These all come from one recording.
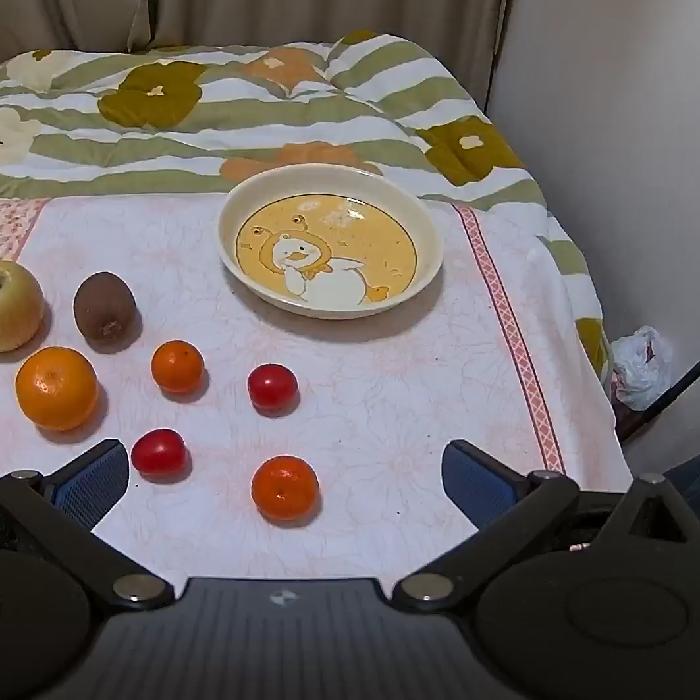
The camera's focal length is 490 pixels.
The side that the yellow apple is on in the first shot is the left.
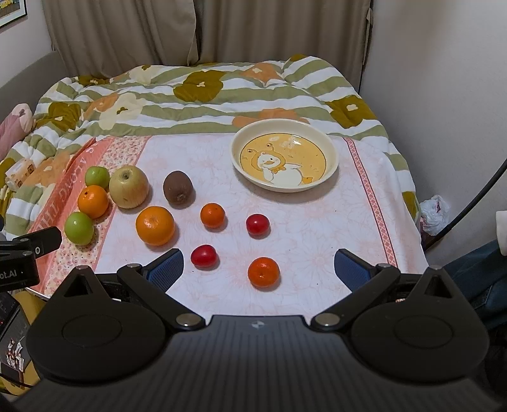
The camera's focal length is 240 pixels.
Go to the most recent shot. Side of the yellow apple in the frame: left.
